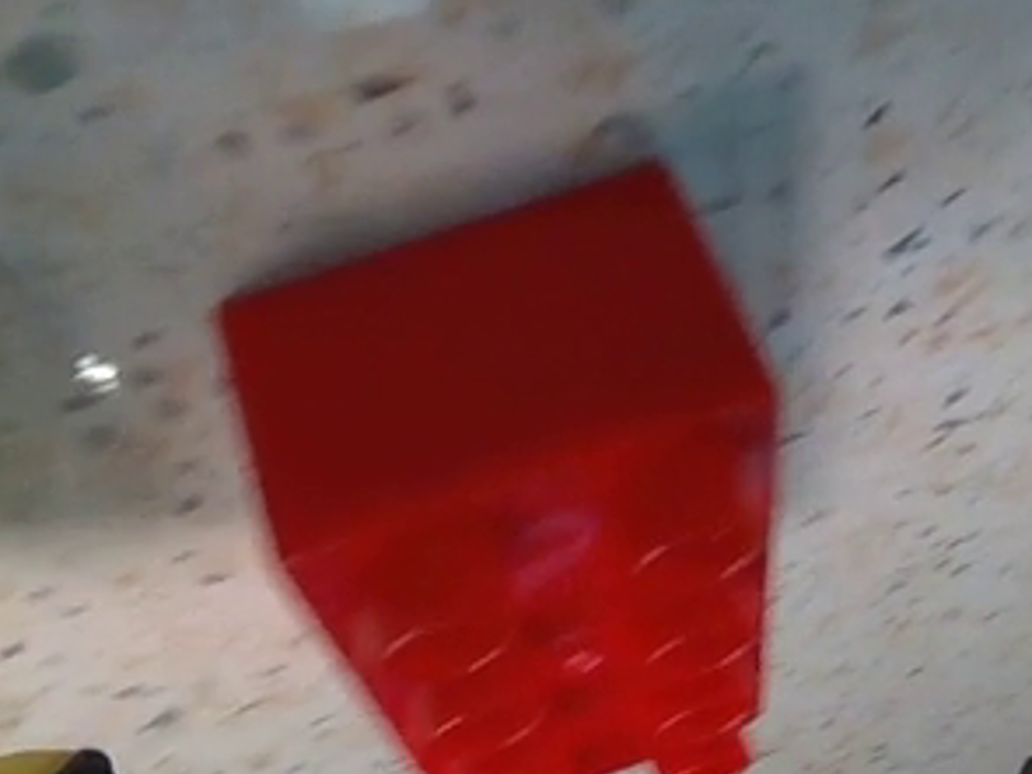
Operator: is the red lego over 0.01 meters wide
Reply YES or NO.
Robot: YES.
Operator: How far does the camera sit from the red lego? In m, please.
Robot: 0.082 meters.
